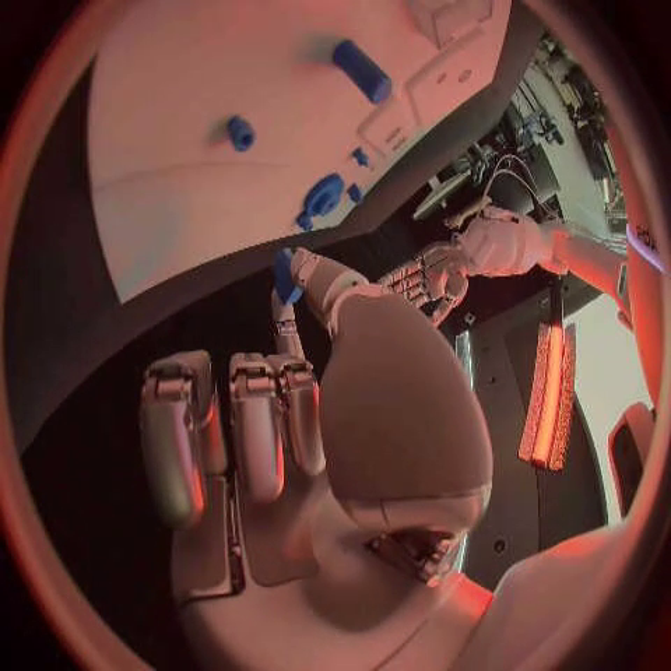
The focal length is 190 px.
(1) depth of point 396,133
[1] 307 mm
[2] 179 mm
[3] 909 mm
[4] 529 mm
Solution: 2
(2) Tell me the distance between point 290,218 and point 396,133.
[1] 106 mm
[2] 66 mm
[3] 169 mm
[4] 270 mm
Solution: 3
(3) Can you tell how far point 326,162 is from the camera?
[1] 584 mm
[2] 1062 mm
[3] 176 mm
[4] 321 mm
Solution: 3
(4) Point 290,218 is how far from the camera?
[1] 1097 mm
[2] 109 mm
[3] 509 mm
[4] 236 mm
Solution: 4
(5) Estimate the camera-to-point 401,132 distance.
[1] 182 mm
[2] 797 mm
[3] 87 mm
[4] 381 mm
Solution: 1
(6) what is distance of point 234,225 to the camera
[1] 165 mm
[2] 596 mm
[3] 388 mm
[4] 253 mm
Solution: 1
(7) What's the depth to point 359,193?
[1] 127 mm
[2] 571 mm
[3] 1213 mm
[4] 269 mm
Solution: 4
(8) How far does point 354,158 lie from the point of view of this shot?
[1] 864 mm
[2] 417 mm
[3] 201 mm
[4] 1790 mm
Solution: 3
